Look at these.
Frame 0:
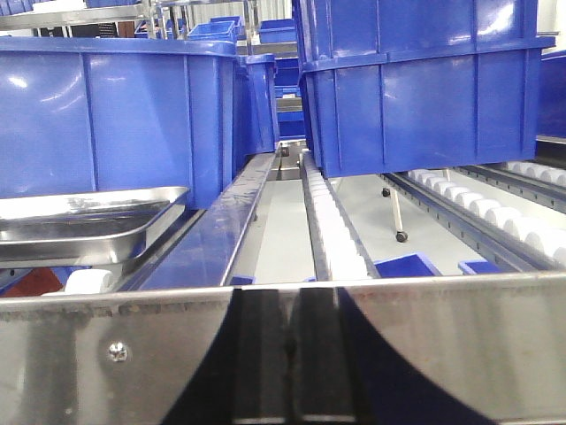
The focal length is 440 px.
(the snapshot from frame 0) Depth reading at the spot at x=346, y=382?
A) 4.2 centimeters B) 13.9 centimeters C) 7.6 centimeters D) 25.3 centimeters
C)
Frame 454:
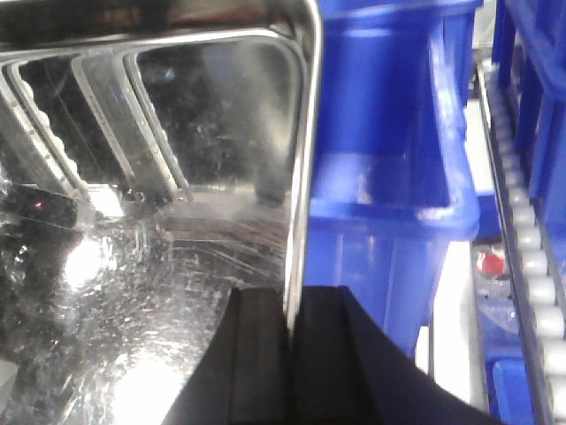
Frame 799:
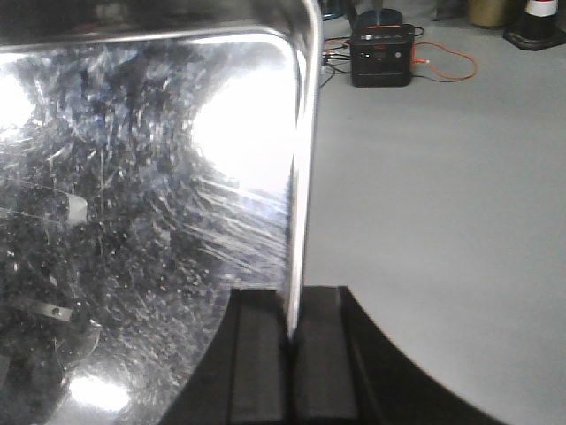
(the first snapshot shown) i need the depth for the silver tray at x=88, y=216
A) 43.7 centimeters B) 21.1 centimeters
A)
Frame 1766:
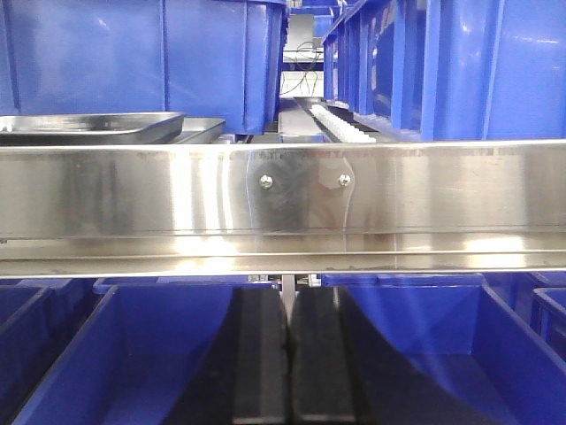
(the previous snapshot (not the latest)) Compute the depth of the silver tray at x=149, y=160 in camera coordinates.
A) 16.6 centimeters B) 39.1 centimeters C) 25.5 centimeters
A)
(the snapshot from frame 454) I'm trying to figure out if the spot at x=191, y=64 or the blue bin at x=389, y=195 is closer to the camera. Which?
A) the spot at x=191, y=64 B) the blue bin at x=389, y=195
A)
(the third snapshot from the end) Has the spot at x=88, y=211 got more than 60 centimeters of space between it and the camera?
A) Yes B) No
B)
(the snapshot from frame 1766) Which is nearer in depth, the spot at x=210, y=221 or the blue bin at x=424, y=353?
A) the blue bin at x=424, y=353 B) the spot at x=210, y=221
B)
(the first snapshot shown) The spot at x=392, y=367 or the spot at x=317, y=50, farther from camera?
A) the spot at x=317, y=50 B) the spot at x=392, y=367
A)
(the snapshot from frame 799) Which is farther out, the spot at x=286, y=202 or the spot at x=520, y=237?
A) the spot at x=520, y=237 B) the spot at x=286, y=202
A)
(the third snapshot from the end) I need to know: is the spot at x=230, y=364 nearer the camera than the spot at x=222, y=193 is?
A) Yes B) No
A)
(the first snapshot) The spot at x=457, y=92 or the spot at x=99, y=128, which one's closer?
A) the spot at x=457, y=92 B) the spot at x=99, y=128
B)
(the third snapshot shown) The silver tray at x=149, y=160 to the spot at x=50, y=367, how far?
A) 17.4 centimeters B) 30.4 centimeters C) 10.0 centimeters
C)
